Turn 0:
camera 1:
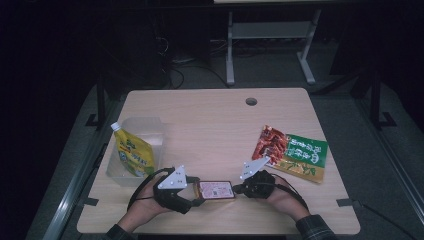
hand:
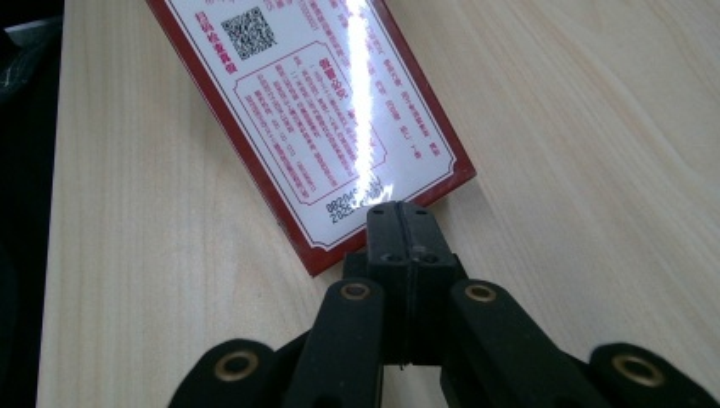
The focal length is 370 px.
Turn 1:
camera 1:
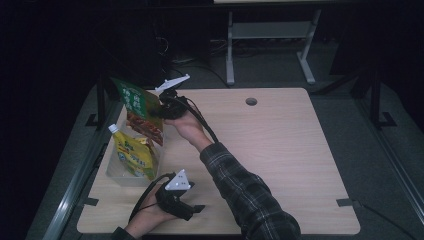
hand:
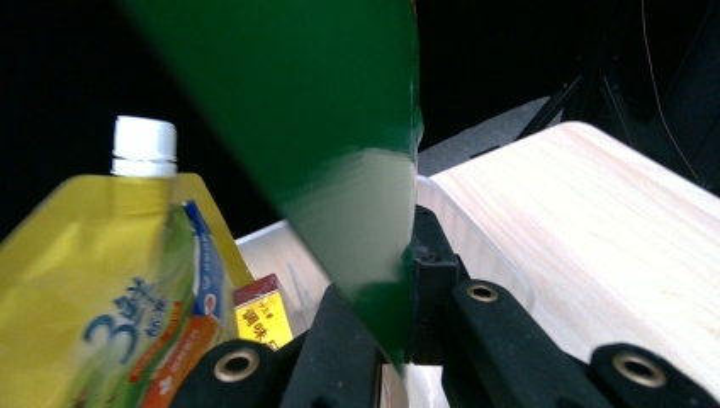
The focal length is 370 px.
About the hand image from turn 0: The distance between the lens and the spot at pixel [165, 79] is 164 millimeters.
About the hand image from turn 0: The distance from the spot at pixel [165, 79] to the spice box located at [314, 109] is 92 millimeters.
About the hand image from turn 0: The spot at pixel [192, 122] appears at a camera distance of 153 millimeters.
